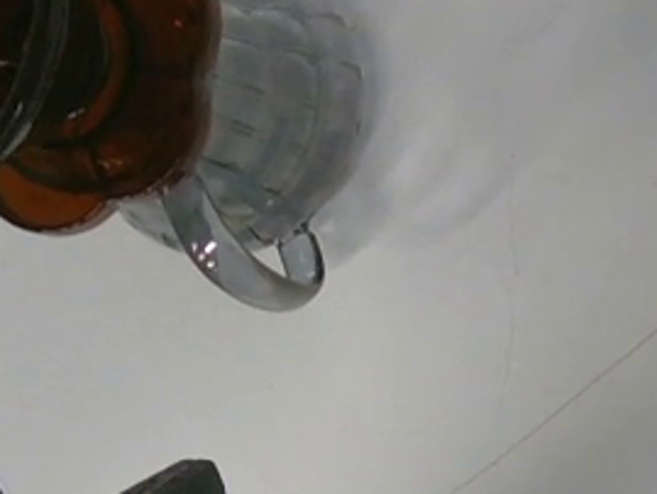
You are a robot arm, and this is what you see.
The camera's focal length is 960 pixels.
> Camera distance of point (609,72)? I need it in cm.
32.6 cm.
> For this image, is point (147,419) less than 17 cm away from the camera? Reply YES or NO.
NO.
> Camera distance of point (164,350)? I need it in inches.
15.4 in.
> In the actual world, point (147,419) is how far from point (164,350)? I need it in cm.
2.9 cm.
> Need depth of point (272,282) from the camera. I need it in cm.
30.1 cm.
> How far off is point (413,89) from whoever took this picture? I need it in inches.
13.9 in.
